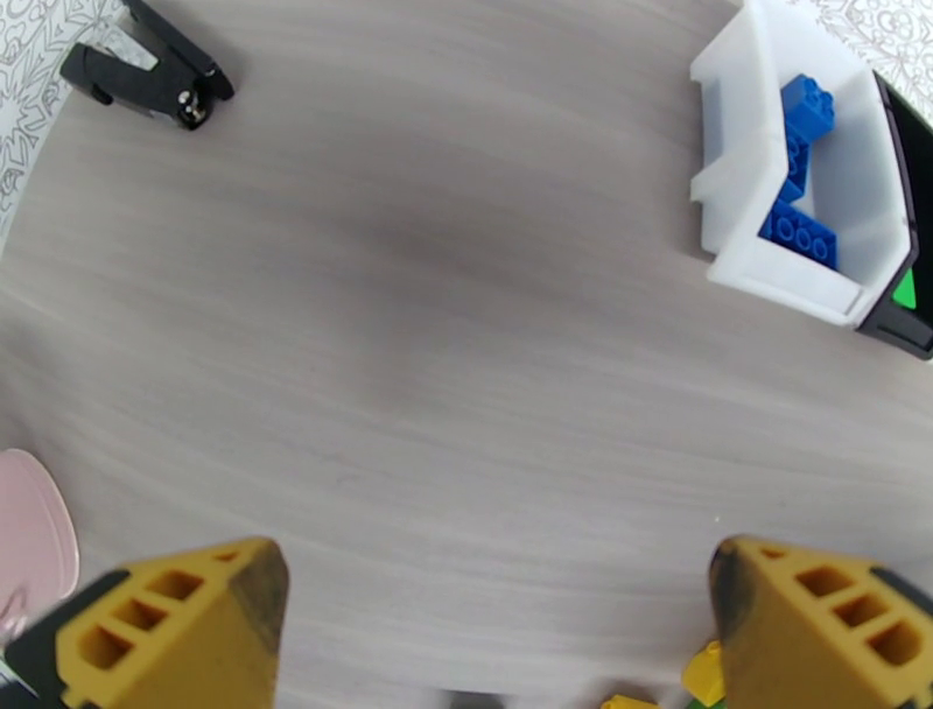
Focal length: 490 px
**Scanning the photo from top to bottom, do you reach the black clip seen at 180,90 after the yellow lego seen at 701,680?
A: yes B: no**
B

**If you stood behind the lens, would the black clip seen at 180,90 be on your right compared to the yellow lego seen at 701,680?
A: no B: yes**
A

**If a banner gradually covered the image from the bottom up, which of the yellow lego seen at 701,680 or the black clip seen at 180,90 would be hidden first?
A: the black clip B: the yellow lego**
B

**Would nudging the yellow lego seen at 701,680 leftward in the camera's view give it more room from the black clip seen at 180,90?
A: yes B: no**
B

